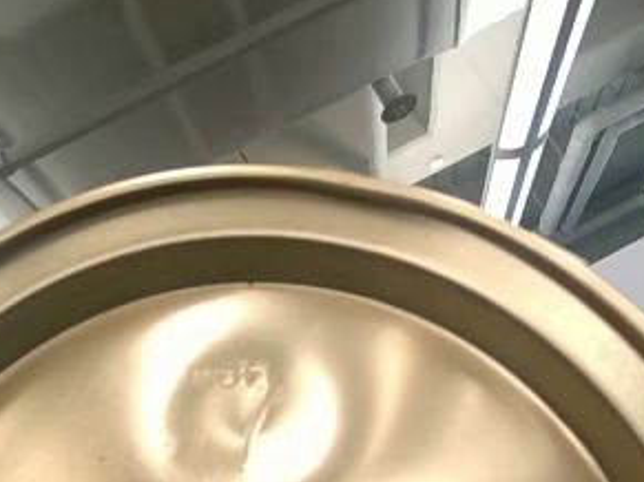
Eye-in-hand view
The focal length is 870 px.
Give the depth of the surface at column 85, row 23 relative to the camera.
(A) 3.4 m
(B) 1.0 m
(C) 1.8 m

(C)

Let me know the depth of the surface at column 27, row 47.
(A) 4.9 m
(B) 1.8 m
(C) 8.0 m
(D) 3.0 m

(B)

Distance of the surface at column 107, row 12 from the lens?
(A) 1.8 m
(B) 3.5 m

(A)

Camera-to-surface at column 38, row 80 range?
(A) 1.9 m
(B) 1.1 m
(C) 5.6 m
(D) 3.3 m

(A)

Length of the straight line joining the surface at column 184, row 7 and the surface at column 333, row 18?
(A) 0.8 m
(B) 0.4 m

(B)

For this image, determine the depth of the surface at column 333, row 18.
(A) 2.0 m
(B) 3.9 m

(A)

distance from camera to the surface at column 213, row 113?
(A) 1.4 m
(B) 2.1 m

(B)

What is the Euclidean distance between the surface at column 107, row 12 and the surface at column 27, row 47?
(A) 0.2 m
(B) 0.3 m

(A)

